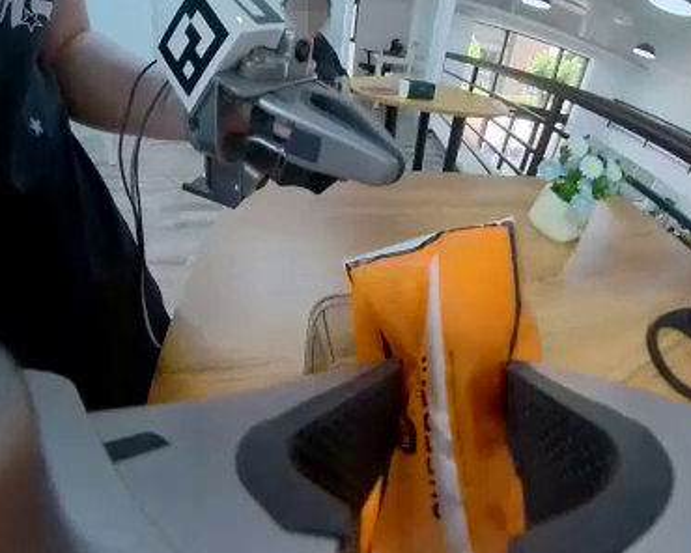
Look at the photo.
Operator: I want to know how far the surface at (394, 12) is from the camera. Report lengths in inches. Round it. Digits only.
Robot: 154
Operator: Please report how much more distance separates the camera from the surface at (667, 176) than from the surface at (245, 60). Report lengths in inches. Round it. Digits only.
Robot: 114
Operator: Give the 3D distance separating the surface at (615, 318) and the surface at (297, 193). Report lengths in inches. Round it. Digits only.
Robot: 22
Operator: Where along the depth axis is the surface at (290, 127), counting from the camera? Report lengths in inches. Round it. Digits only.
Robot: 7
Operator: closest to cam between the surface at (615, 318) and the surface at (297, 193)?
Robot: surface at (615, 318)
